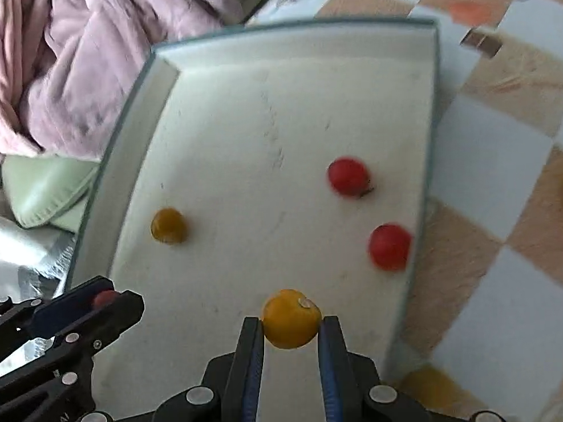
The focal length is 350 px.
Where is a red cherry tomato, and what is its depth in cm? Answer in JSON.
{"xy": [390, 240], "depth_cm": 14.6}
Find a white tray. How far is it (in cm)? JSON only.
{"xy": [232, 130], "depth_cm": 21.7}
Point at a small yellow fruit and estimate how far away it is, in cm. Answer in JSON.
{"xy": [292, 318], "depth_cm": 11.0}
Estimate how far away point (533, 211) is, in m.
0.14
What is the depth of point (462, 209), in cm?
15.5
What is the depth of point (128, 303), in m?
0.17
